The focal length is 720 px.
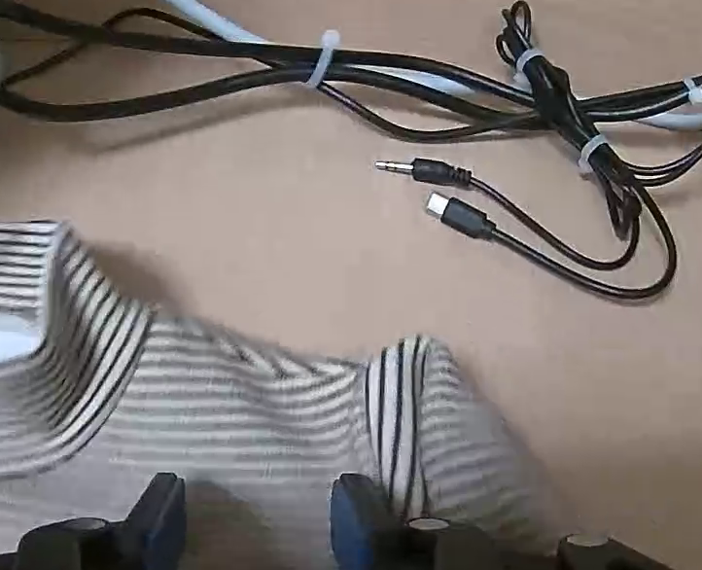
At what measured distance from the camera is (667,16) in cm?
31.0

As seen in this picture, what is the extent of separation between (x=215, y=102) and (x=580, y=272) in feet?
0.57

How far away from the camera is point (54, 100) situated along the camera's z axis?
0.967 ft

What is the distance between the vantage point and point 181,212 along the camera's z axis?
0.26m

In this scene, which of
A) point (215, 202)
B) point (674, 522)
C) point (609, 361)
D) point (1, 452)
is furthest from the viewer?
point (215, 202)

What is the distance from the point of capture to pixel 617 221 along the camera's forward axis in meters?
0.28

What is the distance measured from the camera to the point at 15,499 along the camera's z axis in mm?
135

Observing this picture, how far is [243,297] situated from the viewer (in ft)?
0.78

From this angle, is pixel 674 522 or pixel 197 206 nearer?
pixel 674 522

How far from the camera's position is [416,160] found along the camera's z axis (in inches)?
10.99

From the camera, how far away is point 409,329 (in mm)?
235

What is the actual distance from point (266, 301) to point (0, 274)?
95mm

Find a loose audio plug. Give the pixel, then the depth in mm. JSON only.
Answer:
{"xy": [419, 167], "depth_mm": 278}

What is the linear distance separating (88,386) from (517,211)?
183 mm

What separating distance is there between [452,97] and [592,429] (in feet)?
0.49

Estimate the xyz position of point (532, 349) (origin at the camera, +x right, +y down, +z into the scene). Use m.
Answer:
(0.060, 0.021, 0.236)

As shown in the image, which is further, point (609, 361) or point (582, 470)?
point (609, 361)

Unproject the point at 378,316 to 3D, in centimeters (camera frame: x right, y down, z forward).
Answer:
(0.9, 1.0, 23.8)
